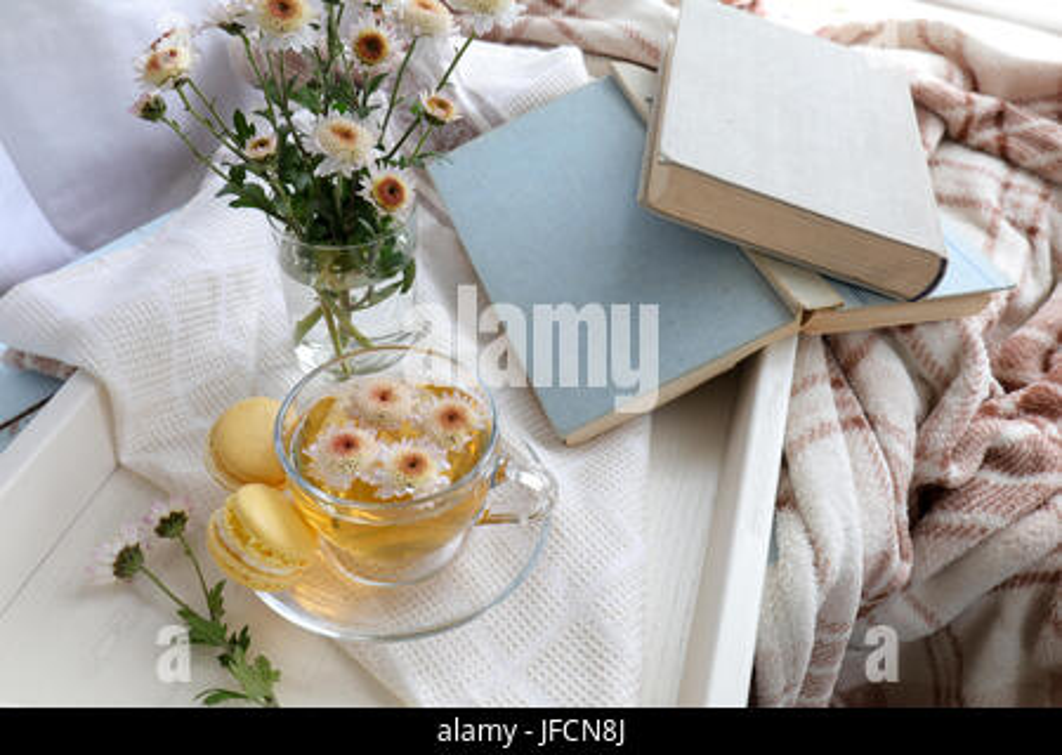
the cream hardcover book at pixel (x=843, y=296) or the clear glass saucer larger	The cream hardcover book
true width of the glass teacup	10.6 centimeters
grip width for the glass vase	6.2 centimeters
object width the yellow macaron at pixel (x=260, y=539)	4.6 centimeters
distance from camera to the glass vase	68.2 centimeters
